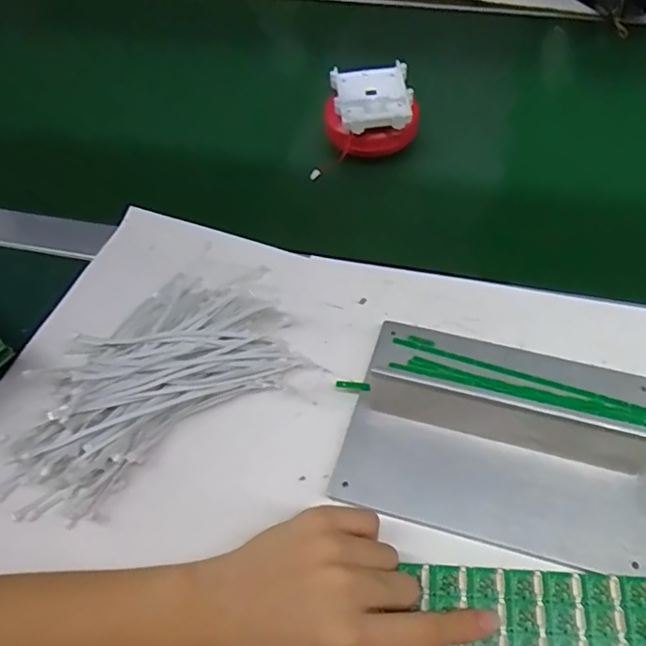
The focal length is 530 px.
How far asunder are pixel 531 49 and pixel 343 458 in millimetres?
686

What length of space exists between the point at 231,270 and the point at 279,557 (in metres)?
0.243

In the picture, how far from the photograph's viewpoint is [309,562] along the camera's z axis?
10.38 inches

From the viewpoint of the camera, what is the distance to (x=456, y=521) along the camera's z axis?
1.034 ft

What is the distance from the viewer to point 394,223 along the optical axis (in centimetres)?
52.6

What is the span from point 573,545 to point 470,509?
65 mm

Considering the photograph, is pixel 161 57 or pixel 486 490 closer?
pixel 486 490

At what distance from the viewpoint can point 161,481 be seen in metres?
0.358

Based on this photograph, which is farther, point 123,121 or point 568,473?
point 123,121

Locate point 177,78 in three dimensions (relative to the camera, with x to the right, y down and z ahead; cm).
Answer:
(-22.6, -38.4, 89.4)

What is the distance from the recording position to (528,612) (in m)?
0.276

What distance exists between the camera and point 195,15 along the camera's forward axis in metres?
0.785

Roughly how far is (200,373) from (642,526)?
30.4cm

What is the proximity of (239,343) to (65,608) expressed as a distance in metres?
0.190

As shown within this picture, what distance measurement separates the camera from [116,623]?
274 mm

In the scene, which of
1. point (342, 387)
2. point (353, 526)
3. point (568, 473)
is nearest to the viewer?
point (353, 526)

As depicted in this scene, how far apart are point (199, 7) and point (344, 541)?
29.90 inches

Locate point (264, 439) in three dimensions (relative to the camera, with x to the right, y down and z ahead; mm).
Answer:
(-39, 81, 365)

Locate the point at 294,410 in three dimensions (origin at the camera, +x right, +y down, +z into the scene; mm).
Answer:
(-19, 62, 374)

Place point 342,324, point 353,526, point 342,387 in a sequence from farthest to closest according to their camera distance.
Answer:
point 342,324 > point 342,387 > point 353,526

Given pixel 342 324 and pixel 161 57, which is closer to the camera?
pixel 342 324

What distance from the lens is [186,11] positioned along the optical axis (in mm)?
771

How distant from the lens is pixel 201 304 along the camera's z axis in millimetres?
416
